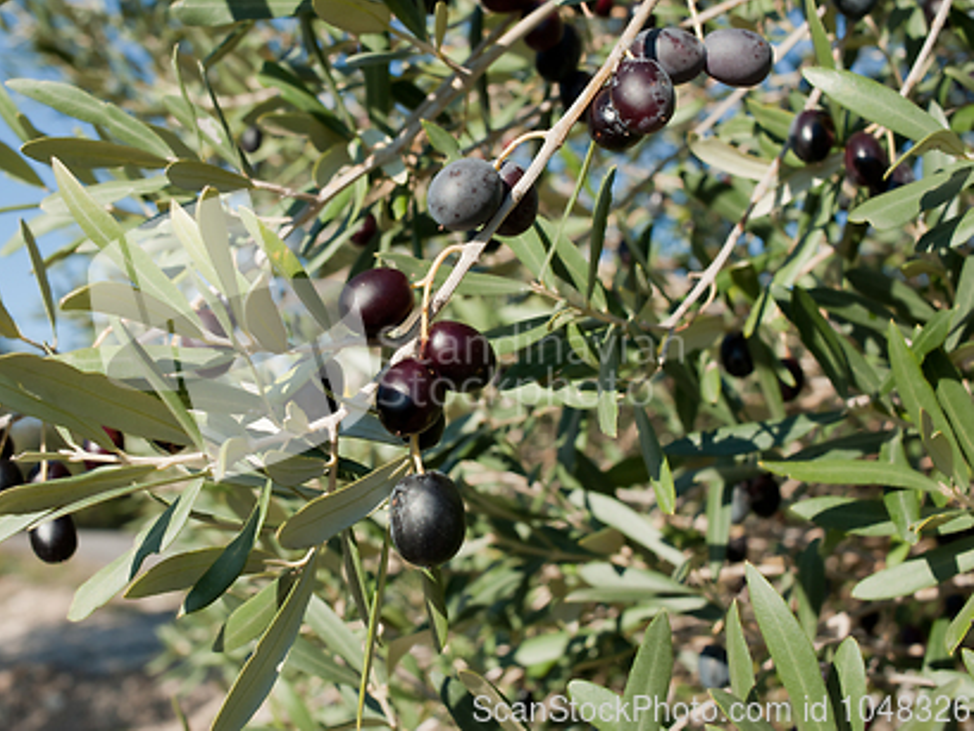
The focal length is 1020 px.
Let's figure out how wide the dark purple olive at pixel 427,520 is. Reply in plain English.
I'd put it at 1.6 centimeters.

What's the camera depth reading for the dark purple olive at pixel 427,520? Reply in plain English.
The depth is 22.6 centimeters.

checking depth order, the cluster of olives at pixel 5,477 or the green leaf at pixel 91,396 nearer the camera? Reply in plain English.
Should be the green leaf.

